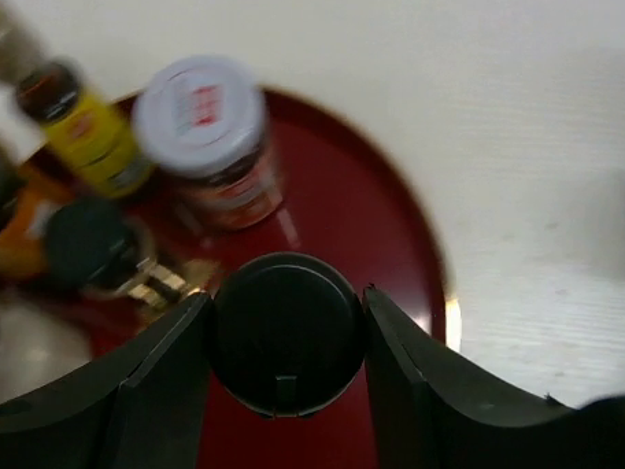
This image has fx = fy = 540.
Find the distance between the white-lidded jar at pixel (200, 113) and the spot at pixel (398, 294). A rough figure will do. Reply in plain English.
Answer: Straight line: 152 millimetres.
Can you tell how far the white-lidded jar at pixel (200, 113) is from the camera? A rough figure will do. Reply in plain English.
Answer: Approximately 258 millimetres.
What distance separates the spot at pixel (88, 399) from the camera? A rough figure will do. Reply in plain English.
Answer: It's roughly 76 millimetres from the lens.
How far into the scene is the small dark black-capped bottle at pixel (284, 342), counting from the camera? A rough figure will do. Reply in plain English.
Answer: The depth is 134 millimetres.
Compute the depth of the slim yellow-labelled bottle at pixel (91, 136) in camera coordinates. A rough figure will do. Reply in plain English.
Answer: 279 millimetres, roughly.
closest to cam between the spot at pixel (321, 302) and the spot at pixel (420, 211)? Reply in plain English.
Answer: The spot at pixel (321, 302) is closer.
